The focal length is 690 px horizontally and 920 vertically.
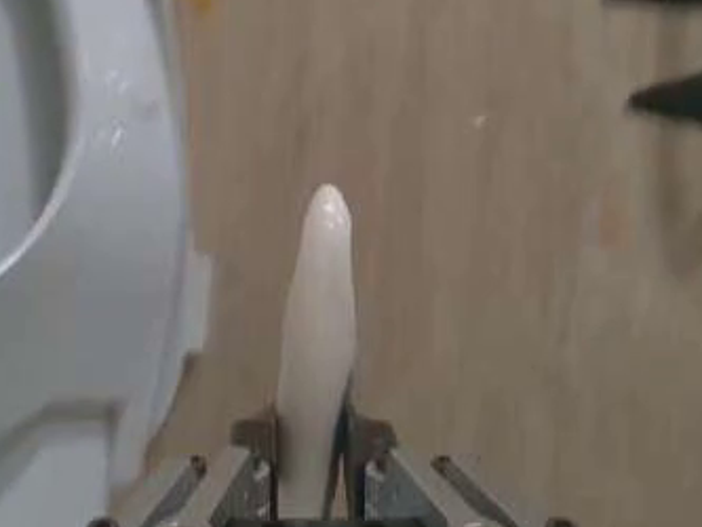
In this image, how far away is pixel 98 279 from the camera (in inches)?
16.46

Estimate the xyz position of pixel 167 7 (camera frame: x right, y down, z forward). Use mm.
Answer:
(-140, -145, 503)

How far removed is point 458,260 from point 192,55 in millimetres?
446

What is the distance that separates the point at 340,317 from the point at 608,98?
21.30 inches

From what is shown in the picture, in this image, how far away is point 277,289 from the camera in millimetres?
812

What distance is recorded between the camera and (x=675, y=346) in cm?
61.9

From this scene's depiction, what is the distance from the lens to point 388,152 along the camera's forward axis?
0.767 meters

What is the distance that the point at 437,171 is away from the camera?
0.737 m

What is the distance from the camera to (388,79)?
0.776 metres

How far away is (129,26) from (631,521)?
517 mm

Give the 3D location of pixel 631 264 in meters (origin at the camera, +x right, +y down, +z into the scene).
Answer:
(0.249, 0.000, 0.641)

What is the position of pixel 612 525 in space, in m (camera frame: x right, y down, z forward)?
(0.226, 0.172, 0.630)

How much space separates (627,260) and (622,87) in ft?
0.399

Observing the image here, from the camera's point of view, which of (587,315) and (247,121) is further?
(247,121)

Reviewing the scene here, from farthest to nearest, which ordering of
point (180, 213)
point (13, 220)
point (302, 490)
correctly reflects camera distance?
point (180, 213) → point (13, 220) → point (302, 490)

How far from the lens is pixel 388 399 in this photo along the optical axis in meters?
0.741

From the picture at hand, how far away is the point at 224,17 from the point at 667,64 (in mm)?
538

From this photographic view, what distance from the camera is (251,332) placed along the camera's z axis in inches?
32.70

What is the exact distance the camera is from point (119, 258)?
1.407 ft

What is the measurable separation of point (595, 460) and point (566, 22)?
12.34 inches

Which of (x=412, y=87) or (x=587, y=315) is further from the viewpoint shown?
(x=412, y=87)

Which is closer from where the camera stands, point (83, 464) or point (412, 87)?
point (83, 464)

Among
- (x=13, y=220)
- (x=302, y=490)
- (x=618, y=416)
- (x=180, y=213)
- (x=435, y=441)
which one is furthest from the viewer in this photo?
(x=435, y=441)
